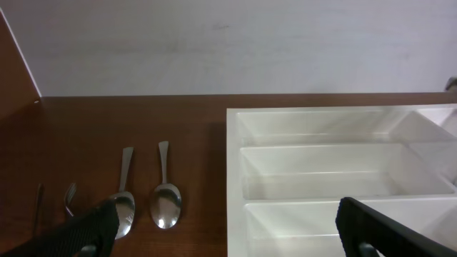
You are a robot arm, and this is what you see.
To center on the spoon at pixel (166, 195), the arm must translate left.
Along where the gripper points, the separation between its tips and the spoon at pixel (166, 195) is 16.3 centimetres.
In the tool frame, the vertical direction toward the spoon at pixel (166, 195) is down.
